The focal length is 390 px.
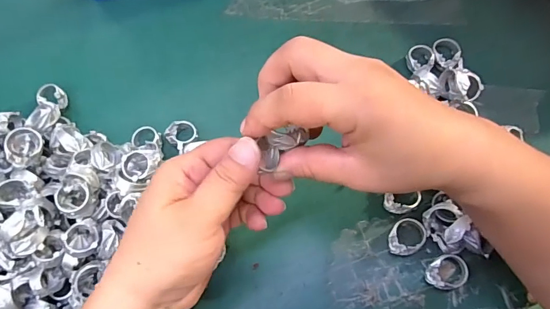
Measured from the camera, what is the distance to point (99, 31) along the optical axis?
397mm

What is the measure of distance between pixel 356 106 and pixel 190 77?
229 millimetres

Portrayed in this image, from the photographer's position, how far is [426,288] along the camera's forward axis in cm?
29.5

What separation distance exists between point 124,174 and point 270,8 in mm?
220

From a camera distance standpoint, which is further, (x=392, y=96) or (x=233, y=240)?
(x=233, y=240)

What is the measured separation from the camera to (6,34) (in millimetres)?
409

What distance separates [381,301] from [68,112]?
1.044ft

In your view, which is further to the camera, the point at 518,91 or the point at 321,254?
the point at 518,91

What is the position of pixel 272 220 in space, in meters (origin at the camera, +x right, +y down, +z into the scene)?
(-0.002, 0.054, 0.318)

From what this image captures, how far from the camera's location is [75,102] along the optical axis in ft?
1.206

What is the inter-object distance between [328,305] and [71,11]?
388mm

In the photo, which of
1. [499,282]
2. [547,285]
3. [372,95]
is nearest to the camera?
[372,95]

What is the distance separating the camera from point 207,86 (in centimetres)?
37.0

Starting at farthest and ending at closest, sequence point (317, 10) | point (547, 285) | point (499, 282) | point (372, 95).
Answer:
point (317, 10) → point (499, 282) → point (547, 285) → point (372, 95)

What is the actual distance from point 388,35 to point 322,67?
0.205m

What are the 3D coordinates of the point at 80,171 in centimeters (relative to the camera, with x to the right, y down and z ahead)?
(-14.6, 1.3, 29.4)

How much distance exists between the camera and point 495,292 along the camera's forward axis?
29.4cm

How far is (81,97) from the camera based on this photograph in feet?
1.213

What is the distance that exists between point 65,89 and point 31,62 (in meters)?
0.058

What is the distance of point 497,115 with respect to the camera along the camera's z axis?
34.8cm

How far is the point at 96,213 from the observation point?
30.2 centimetres

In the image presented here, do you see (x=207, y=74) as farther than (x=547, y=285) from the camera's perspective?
Yes

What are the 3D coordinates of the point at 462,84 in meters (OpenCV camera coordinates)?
(0.156, -0.059, 0.325)
